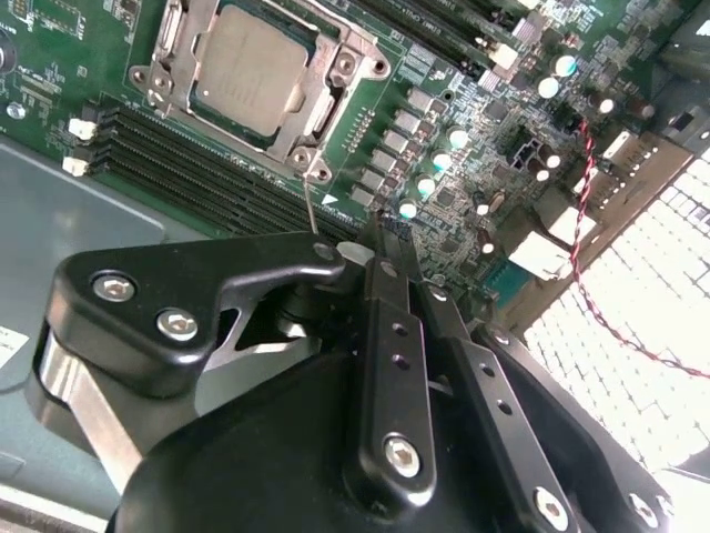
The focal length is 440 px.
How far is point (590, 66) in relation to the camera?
18.0 cm

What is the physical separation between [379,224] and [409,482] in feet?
0.343

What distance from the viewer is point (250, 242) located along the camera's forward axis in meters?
0.103

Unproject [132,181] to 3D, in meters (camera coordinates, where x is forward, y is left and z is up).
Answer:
(0.225, 0.114, 0.042)

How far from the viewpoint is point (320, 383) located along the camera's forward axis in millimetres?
81

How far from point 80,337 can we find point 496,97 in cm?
18.1

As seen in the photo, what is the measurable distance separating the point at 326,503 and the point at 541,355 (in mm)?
154

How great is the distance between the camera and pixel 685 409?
0.124 metres

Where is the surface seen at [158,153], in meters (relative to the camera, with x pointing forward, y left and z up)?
(0.215, 0.096, 0.054)

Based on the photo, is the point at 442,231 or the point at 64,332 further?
the point at 442,231

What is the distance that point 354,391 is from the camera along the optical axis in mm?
78

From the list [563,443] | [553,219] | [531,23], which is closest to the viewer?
[563,443]

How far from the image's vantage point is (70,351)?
2.80 inches

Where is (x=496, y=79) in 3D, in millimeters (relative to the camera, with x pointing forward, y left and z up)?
(169, -55, 71)

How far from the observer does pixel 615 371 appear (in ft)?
0.495

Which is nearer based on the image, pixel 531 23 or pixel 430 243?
pixel 531 23

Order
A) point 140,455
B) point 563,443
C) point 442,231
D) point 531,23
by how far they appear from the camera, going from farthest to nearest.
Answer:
point 442,231 > point 531,23 > point 563,443 > point 140,455

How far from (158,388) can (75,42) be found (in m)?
0.195

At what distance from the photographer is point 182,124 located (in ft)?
0.683

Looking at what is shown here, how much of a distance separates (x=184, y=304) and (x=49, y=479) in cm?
9.2

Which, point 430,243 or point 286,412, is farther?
point 430,243

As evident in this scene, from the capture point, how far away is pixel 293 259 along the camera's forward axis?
0.106m

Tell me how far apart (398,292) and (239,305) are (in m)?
0.042
